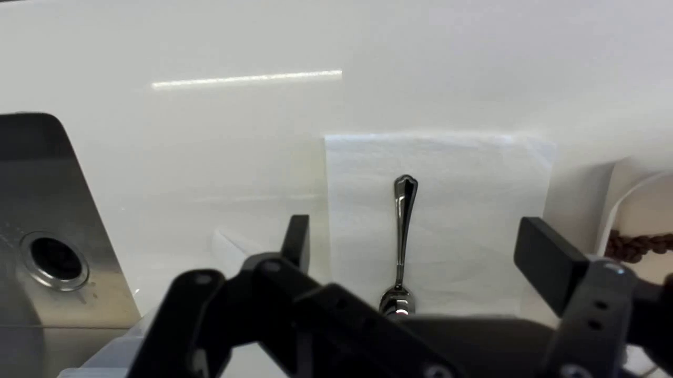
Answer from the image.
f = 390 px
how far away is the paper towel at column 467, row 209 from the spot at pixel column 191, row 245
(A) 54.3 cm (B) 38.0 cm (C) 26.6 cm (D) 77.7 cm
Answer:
(C)
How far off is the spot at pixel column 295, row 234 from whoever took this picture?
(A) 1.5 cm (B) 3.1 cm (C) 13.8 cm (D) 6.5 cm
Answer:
(C)
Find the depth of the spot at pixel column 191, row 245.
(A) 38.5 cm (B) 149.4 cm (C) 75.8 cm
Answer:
(A)
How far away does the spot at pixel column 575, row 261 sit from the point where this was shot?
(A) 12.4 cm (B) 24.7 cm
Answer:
(A)
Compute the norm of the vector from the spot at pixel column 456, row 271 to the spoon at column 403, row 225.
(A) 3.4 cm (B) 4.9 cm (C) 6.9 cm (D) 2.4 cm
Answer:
(C)
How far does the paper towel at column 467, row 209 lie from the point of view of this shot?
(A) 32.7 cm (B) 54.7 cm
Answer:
(A)
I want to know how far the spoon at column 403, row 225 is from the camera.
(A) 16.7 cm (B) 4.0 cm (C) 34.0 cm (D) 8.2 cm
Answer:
(C)
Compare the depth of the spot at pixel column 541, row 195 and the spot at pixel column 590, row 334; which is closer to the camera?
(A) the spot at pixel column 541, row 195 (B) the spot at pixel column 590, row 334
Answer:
(B)
